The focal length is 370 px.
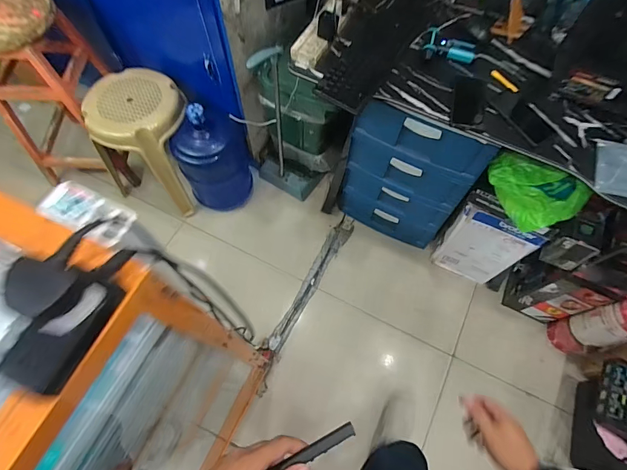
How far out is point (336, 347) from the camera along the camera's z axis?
4.649 feet

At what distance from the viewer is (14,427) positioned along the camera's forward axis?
0.30m

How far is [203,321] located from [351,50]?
0.78m

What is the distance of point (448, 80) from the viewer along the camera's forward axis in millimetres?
940

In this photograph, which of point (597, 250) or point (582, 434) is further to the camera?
point (582, 434)

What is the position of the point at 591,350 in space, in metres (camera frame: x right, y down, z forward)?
(0.993, 0.410, 1.285)

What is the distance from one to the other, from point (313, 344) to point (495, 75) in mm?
1074

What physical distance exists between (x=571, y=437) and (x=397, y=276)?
845mm

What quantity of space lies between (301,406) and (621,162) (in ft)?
3.94

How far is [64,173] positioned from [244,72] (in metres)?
1.07

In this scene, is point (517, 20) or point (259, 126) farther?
point (259, 126)

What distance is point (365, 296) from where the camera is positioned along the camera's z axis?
1507 millimetres

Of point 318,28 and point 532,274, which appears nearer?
point 318,28

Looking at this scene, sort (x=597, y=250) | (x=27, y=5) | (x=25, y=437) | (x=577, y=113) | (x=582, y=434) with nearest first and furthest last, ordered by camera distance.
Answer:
1. (x=25, y=437)
2. (x=577, y=113)
3. (x=597, y=250)
4. (x=27, y=5)
5. (x=582, y=434)

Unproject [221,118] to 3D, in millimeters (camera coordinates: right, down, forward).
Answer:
(-333, -427, 1365)

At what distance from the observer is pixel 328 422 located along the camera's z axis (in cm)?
129.6

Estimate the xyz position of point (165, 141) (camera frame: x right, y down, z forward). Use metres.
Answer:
(-0.530, -0.340, 1.360)

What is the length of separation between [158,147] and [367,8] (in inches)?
32.79

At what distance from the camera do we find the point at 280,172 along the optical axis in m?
1.65

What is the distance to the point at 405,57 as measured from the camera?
96.3 centimetres

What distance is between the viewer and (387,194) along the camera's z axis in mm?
1369

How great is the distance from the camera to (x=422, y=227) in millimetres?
1436

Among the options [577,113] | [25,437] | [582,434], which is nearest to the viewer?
[25,437]
